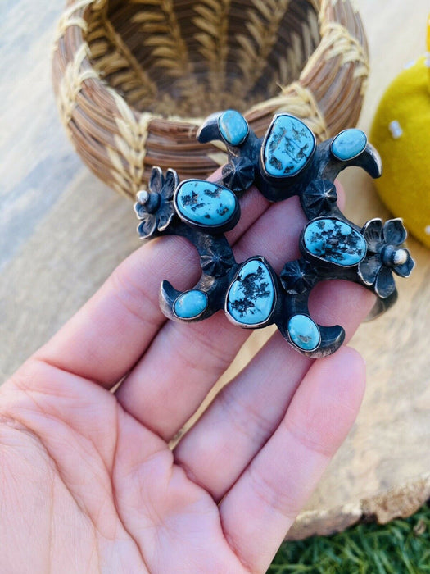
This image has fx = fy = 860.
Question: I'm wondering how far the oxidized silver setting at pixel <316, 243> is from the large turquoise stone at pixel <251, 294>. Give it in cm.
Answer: 2.1 cm

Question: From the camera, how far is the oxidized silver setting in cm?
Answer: 21.7 cm

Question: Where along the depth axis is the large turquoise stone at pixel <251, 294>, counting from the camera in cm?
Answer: 21.6 cm

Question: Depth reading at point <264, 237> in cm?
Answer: 23.8 cm

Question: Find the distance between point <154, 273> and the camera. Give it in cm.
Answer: 23.8 cm

